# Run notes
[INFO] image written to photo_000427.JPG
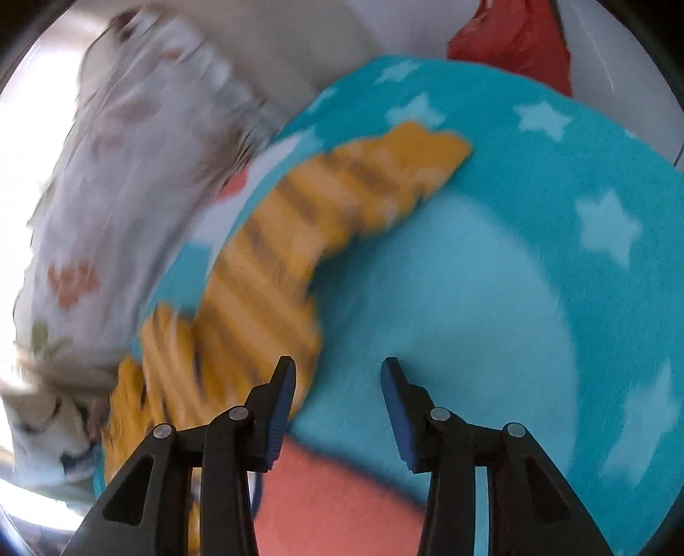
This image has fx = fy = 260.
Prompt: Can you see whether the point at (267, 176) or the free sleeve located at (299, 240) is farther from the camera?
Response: point at (267, 176)

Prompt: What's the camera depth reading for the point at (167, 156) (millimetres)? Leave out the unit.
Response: 198

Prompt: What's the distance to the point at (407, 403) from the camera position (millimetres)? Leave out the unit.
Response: 82

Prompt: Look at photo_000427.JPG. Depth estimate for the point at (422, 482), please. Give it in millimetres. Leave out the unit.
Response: 93

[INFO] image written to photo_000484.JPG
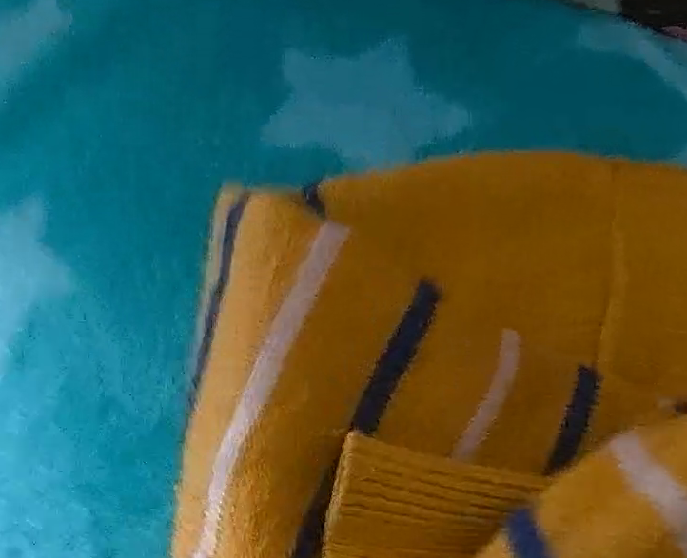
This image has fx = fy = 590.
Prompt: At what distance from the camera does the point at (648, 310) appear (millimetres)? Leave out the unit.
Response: 115

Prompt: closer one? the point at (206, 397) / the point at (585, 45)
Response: point at (206, 397)

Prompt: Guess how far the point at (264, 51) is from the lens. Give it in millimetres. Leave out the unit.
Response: 151

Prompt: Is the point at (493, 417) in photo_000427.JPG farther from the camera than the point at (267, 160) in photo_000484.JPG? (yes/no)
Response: No.

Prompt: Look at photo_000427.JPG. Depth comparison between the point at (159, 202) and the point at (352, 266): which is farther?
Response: point at (159, 202)

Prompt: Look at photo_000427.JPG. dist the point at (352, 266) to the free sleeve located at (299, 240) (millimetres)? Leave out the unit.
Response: 38

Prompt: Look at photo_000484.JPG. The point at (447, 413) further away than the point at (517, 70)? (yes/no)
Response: No.

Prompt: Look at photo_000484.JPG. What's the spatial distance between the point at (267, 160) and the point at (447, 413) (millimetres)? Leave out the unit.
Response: 72

